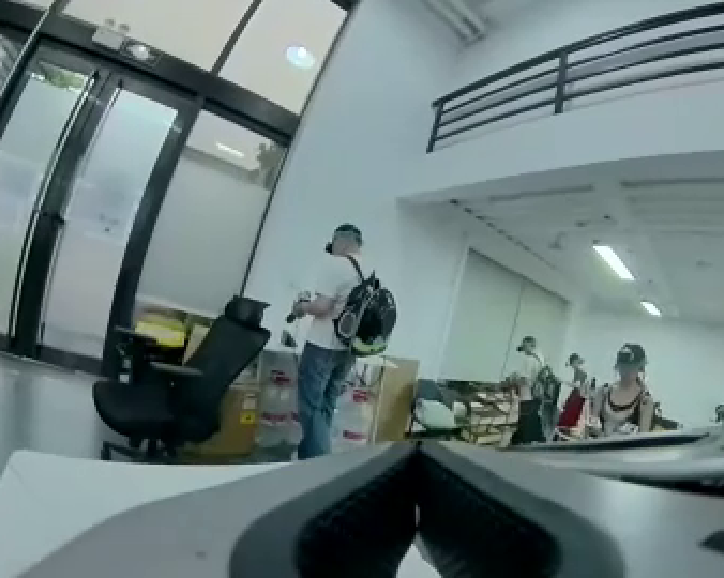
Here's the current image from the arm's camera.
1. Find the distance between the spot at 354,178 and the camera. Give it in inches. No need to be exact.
122
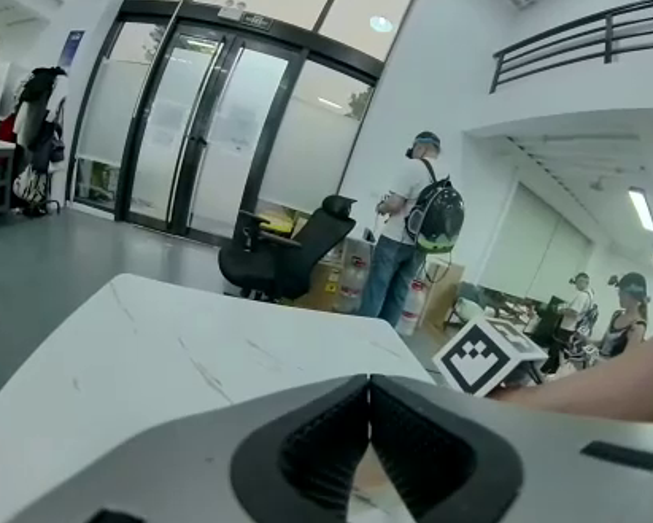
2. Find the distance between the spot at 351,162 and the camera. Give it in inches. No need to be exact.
102
